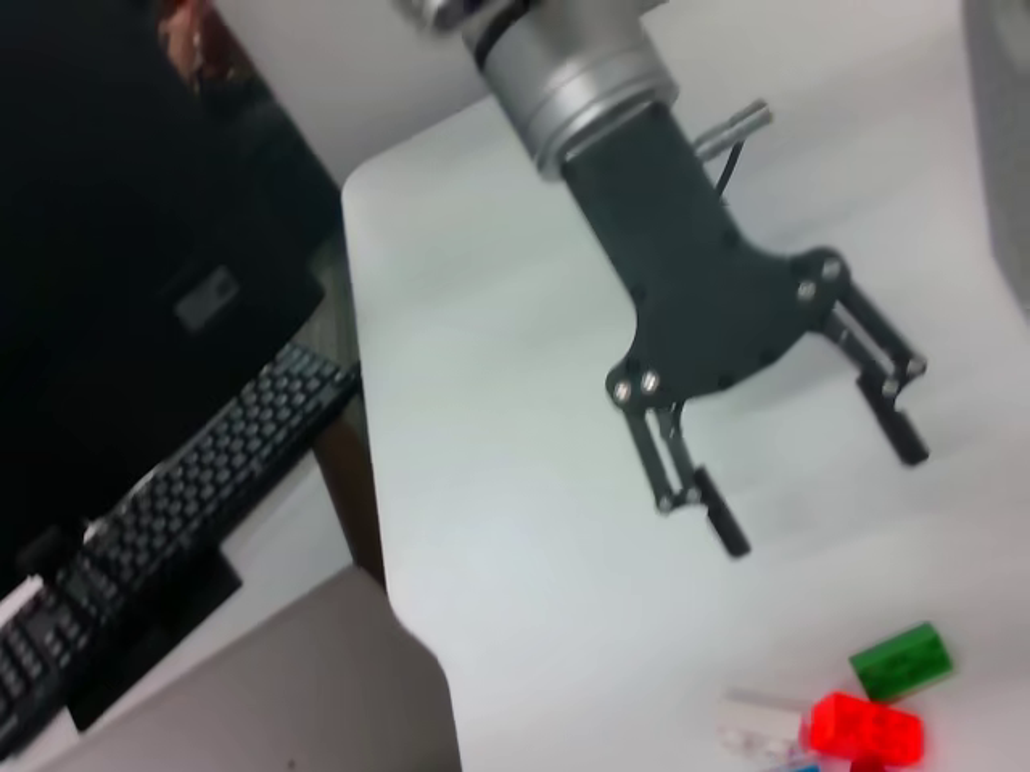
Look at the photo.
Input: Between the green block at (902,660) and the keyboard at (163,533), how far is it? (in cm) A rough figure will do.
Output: 68
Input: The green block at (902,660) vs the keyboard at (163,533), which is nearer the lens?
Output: green block
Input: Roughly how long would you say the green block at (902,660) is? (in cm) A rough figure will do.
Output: 3
